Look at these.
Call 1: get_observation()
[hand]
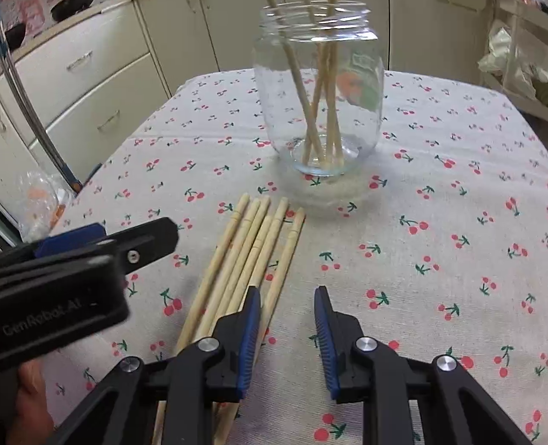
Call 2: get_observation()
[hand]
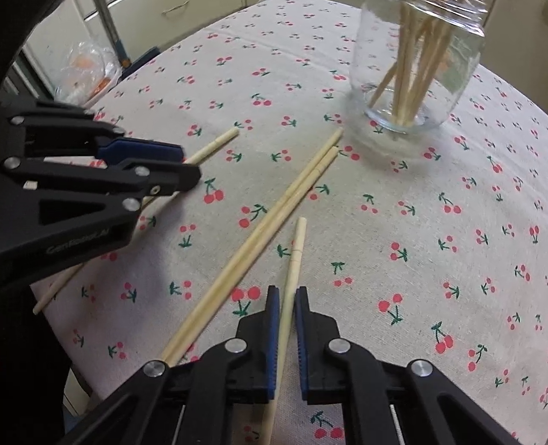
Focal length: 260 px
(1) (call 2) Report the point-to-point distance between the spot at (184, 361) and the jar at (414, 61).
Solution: ~8.7 inches
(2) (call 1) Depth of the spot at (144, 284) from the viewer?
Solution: ~5.9 inches
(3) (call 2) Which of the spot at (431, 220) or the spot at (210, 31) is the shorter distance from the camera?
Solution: the spot at (431, 220)
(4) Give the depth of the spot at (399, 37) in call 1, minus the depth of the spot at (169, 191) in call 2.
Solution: 20.7 inches
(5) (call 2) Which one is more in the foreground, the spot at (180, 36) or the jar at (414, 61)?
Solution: the jar at (414, 61)
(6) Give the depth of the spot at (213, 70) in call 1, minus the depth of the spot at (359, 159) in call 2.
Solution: 35.8 inches
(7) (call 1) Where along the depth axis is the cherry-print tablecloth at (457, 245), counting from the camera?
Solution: ~5.1 inches
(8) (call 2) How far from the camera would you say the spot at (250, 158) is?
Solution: ~6.5 inches
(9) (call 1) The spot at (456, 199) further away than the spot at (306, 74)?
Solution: yes
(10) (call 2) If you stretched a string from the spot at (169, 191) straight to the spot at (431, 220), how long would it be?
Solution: ~6.1 inches
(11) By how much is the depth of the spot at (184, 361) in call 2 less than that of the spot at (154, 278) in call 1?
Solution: 1.5 inches
